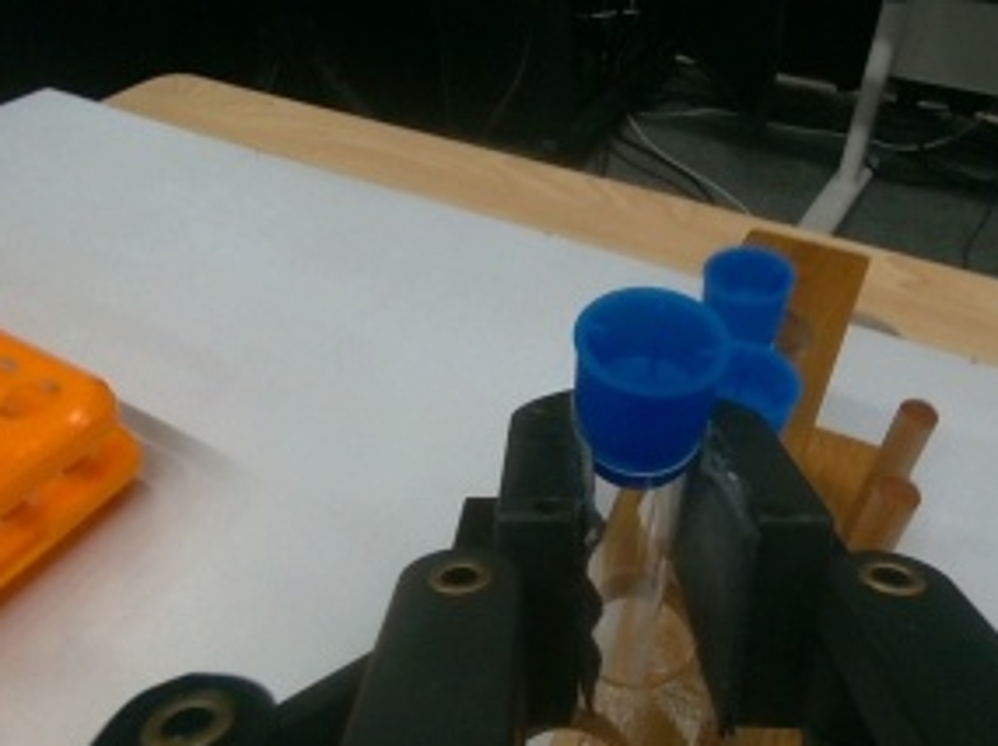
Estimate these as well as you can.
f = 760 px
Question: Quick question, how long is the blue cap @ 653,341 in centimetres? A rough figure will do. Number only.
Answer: 2

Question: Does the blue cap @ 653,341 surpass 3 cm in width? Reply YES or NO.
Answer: NO

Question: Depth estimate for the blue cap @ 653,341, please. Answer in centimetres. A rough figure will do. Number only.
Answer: 8

